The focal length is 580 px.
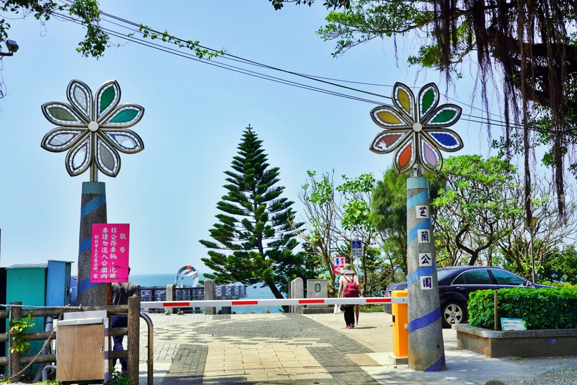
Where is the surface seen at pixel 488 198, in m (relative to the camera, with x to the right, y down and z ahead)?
(8.26, 0.26, 23.88)

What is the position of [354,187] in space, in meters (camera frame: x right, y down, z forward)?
(3.11, -0.23, 27.34)

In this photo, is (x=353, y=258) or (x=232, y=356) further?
(x=353, y=258)

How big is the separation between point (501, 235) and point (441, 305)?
41.9 feet

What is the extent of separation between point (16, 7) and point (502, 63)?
844cm

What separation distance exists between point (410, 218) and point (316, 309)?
39.4 feet

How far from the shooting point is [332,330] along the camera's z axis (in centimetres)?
1393

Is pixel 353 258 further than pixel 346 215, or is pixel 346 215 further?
pixel 346 215

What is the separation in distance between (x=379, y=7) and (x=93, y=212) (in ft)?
24.7

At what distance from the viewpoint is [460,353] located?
382 inches

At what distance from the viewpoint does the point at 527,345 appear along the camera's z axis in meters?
9.21

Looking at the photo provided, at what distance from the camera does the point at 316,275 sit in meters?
41.5

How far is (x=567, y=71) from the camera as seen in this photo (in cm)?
754

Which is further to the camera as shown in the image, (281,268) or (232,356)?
(281,268)

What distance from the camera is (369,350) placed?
10.4 m

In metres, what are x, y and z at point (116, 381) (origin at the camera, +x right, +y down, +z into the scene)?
(-2.02, 2.22, 6.81)

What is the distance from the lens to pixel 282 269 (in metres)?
39.5

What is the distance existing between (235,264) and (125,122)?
103 ft

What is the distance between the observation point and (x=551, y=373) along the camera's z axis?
781 cm

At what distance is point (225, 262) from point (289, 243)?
14.8 ft

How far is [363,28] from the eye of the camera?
41.3 ft

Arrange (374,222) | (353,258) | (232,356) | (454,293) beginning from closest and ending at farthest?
(232,356)
(454,293)
(353,258)
(374,222)

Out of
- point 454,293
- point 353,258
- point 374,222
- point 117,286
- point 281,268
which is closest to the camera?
point 117,286
